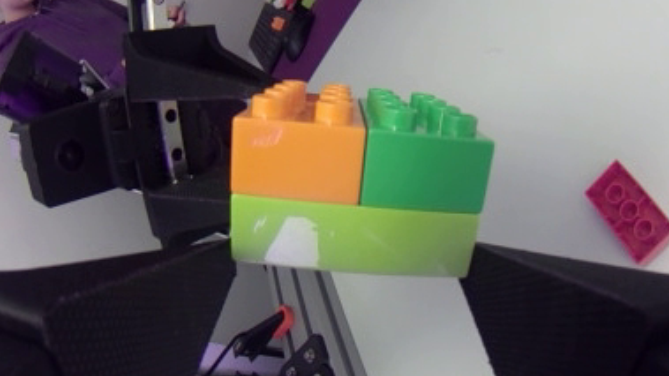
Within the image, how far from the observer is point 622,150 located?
22.5 centimetres

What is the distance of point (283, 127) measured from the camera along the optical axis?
9.2 cm

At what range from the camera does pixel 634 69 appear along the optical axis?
225mm

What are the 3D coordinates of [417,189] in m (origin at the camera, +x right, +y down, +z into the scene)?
(0.020, 0.001, 0.095)

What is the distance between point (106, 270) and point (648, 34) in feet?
1.116

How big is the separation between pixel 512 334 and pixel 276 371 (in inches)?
17.80

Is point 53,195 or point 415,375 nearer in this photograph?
point 53,195

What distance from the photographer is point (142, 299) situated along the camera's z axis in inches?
2.70

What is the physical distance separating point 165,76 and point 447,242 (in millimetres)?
121

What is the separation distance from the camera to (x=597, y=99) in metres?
0.250

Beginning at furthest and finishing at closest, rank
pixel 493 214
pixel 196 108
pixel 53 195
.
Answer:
pixel 493 214
pixel 196 108
pixel 53 195

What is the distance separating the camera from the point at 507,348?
0.279ft

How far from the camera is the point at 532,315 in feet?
0.247

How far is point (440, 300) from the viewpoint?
1.078ft

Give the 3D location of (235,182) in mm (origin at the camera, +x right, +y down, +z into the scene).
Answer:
(-24, -1, 96)

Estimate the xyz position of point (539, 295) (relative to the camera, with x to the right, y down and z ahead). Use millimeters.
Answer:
(42, 23, 73)

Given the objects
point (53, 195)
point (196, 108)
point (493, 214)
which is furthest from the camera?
point (493, 214)

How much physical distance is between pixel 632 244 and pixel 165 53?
0.895 feet

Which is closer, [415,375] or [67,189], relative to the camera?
[67,189]

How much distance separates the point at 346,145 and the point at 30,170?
163 millimetres

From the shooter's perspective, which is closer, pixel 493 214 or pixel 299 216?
pixel 299 216

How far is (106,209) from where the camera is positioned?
4.849 ft

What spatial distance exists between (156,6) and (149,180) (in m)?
0.086
